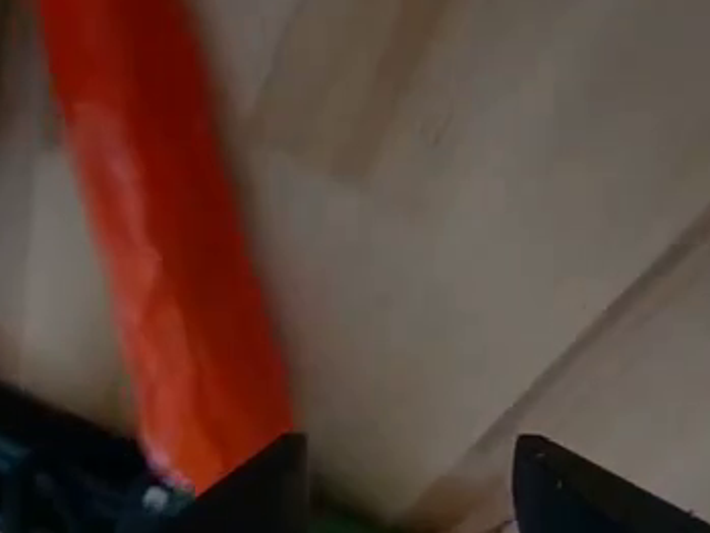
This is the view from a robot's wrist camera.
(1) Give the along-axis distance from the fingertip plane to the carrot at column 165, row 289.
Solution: ~4.4 centimeters.
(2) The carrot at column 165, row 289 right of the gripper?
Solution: No.
